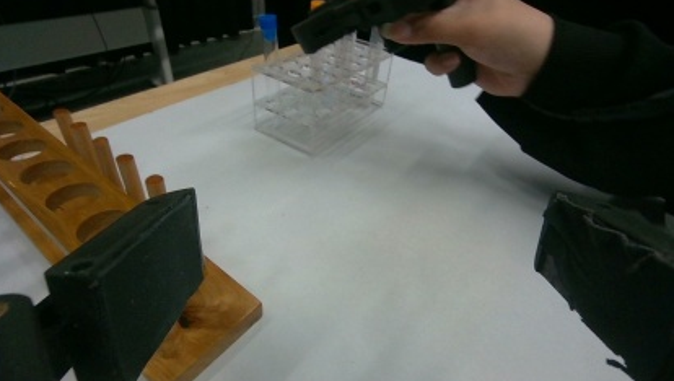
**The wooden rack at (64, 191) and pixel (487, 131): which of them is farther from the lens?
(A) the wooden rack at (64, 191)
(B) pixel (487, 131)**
(B) pixel (487, 131)

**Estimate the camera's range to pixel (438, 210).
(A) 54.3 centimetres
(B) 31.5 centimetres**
(B) 31.5 centimetres

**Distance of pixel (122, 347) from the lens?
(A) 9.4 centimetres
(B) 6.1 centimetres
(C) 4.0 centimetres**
(B) 6.1 centimetres

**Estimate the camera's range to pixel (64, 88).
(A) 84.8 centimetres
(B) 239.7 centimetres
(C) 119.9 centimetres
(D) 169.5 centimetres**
(D) 169.5 centimetres

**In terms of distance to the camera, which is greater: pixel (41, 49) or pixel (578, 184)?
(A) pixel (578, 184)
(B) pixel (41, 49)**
(B) pixel (41, 49)

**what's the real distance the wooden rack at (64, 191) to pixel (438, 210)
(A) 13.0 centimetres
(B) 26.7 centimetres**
(B) 26.7 centimetres

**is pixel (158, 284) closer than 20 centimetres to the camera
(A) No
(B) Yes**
(B) Yes

